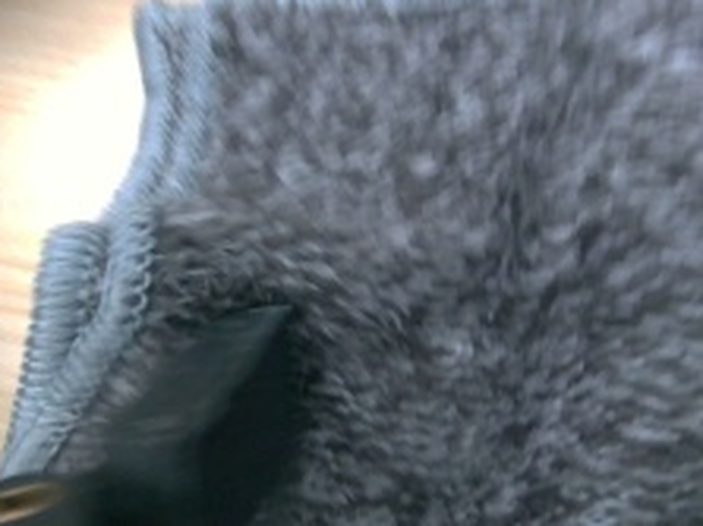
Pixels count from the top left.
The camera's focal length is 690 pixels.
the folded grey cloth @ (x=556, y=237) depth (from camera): 8.2 cm
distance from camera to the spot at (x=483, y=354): 8.5 cm
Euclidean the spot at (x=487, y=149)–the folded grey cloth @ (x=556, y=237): 1.8 cm
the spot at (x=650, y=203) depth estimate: 8.6 cm
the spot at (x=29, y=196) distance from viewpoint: 13.5 cm
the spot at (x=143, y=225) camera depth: 8.7 cm
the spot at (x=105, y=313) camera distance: 8.8 cm
